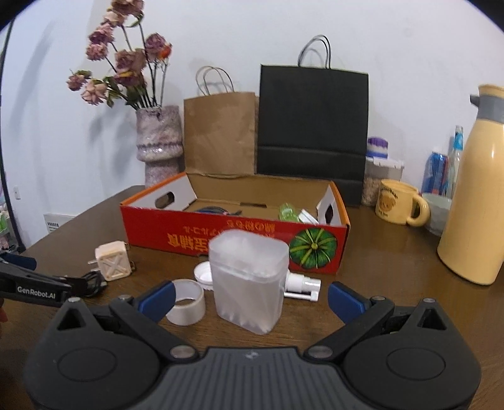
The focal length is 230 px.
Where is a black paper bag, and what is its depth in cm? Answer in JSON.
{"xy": [313, 125], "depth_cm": 47.8}
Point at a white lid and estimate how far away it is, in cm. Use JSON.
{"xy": [203, 274], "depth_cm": 26.5}
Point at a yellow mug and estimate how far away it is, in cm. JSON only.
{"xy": [398, 202], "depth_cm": 42.7}
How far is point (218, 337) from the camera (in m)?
0.202
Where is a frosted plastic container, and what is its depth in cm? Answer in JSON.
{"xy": [248, 280], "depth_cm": 18.0}
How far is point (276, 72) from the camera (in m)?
0.445
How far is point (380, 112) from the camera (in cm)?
52.4
